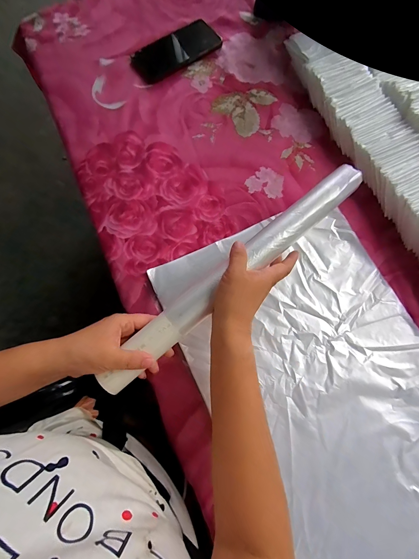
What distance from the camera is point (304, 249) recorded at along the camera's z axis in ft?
1.288

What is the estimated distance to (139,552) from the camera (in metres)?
0.184

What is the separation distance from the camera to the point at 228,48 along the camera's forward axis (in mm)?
483

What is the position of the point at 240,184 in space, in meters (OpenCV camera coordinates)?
(0.050, -0.155, 0.425)

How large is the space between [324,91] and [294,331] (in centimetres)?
38.8

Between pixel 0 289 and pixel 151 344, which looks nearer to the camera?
pixel 151 344

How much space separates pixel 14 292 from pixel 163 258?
0.955 m

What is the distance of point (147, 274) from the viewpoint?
0.377 meters

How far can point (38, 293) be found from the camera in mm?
1068

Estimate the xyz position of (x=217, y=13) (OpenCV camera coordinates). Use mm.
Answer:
(16, -520, 511)

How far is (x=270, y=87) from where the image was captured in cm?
46.6

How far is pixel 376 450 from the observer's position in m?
0.332

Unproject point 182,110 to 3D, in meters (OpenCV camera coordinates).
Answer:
(-0.047, -0.295, 0.456)

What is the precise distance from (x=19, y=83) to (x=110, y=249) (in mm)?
1459

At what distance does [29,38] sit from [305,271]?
669mm

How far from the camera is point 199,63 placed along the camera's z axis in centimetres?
47.6

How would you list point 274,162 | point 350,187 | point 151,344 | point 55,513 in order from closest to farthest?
point 55,513, point 151,344, point 350,187, point 274,162

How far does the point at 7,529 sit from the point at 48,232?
1.085m

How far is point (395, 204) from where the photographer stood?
383 mm

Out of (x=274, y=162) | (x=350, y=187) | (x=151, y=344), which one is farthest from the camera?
(x=274, y=162)

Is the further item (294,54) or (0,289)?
(0,289)

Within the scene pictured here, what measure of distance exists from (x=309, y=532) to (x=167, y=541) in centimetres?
20.6

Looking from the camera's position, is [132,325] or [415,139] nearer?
[132,325]
